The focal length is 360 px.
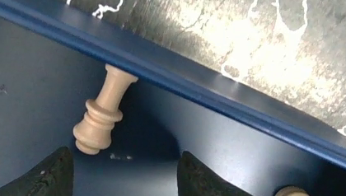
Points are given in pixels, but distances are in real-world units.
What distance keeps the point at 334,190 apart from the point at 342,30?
68 mm

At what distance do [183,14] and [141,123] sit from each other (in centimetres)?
4.7

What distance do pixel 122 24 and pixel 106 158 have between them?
0.188 ft

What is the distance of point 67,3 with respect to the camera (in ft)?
0.445

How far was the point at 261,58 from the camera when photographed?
0.149 m

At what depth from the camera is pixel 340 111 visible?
158 millimetres

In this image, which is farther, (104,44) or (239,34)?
(239,34)

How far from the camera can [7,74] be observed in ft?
0.456

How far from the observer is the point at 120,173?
0.508ft

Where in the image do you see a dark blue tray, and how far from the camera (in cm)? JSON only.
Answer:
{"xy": [199, 91], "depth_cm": 9.1}

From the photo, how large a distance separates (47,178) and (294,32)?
0.108 m

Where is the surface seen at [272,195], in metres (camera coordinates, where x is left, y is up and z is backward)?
(-0.044, -0.044, -0.164)

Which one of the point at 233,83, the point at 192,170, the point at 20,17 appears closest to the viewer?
the point at 20,17

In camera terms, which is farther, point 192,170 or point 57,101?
point 57,101

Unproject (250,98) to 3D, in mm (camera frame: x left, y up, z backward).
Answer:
(-23, -1, -112)

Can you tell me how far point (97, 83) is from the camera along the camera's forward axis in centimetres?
14.4

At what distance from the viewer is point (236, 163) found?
0.159 m

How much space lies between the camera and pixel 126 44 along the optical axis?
0.103m
